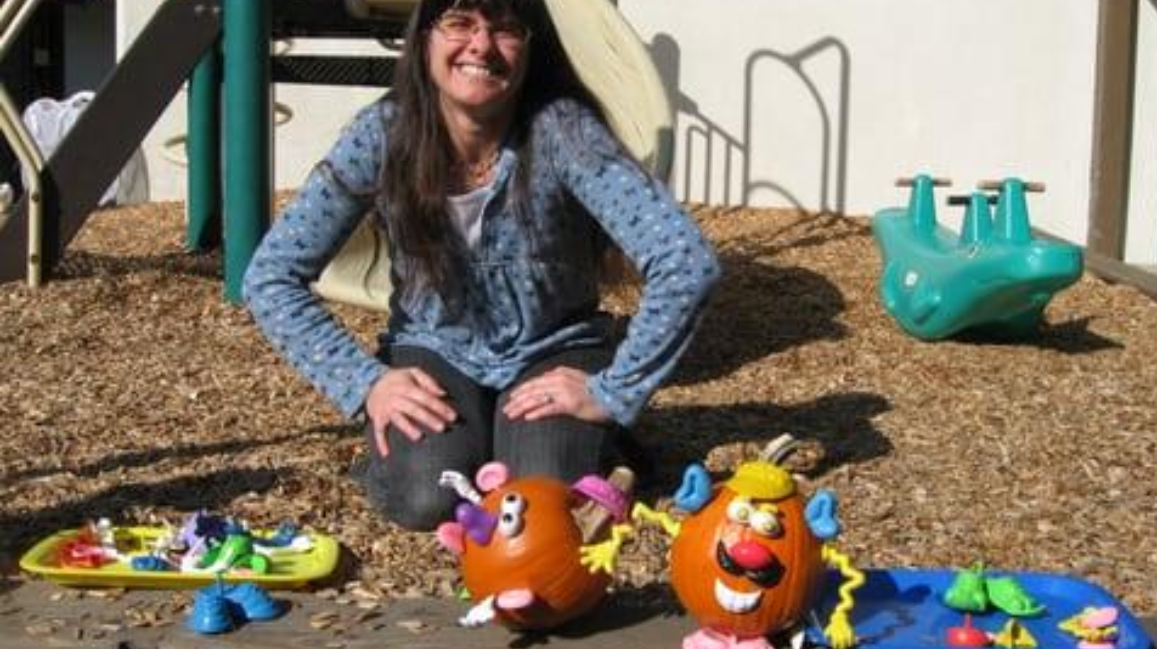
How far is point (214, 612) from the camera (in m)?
2.176
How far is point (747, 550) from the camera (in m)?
2.070
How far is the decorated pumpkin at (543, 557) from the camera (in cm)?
216.4
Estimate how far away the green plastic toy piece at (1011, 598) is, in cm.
236.3
